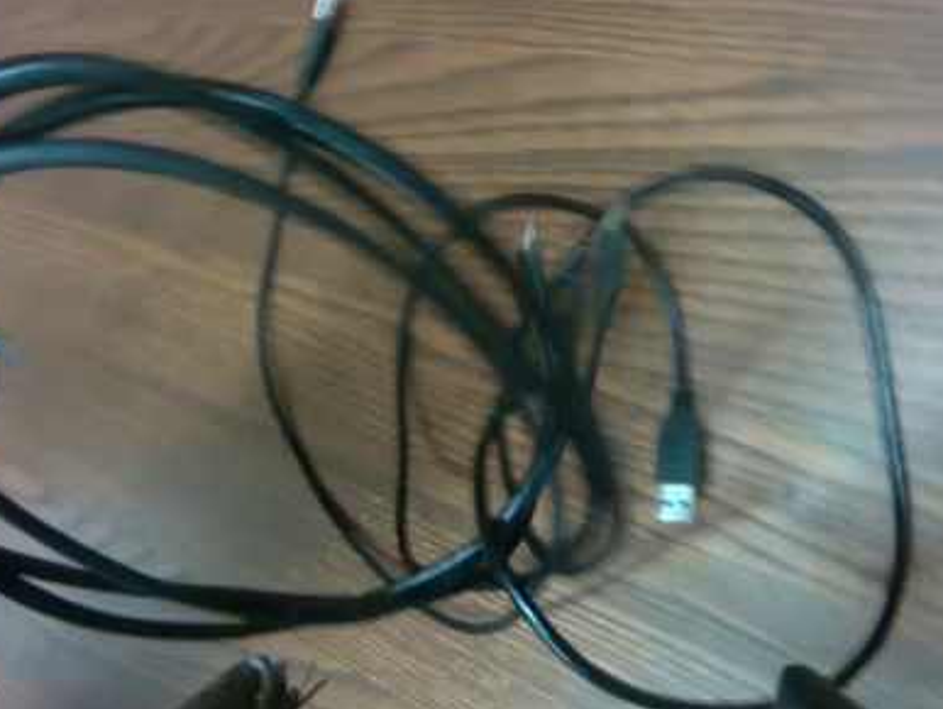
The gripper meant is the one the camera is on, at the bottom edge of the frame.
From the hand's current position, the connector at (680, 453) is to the right.
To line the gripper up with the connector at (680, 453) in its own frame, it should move 4.8 cm to the right and 6.2 cm down.
